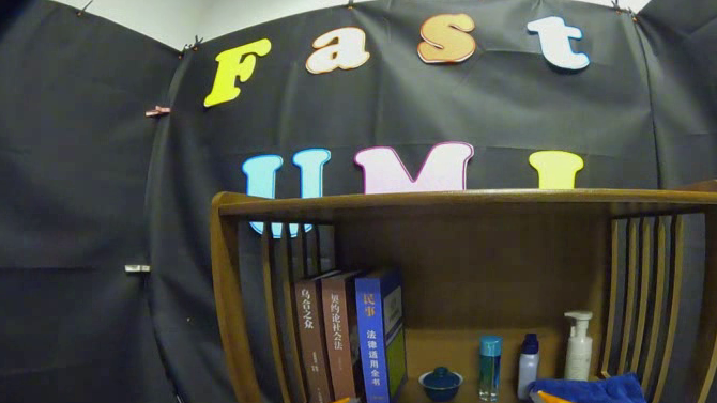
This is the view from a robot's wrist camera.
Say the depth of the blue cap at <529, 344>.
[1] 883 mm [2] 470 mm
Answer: [2] 470 mm
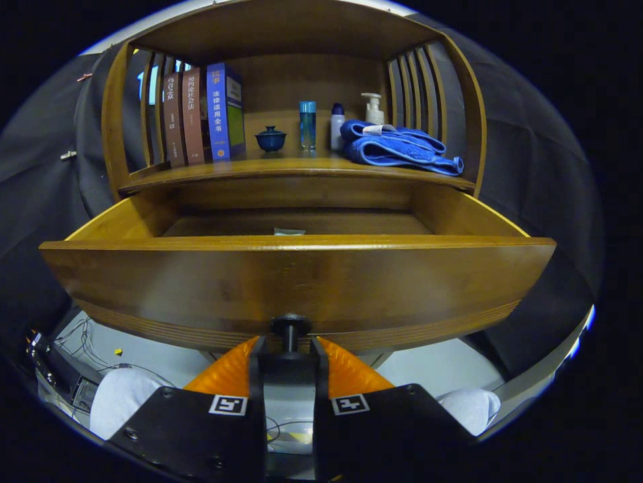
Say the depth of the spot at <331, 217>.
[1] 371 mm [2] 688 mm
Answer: [1] 371 mm
